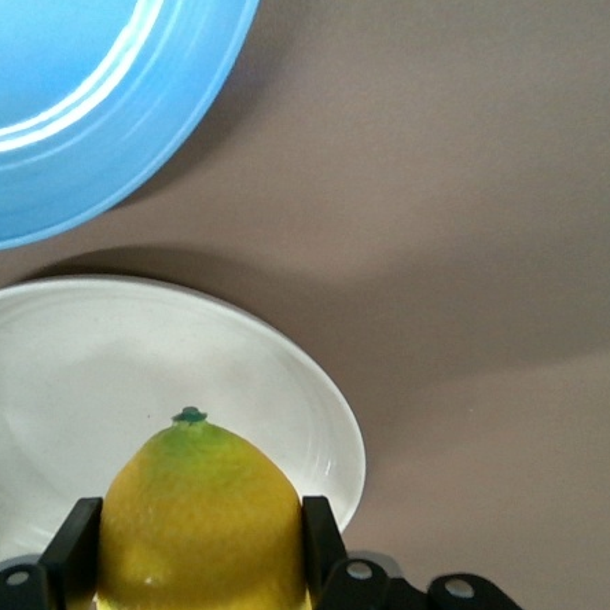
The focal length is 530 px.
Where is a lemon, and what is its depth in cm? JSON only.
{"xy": [199, 568], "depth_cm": 11.9}
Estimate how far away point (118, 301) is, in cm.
18.7
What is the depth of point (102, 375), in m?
0.205
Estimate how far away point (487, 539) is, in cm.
26.9
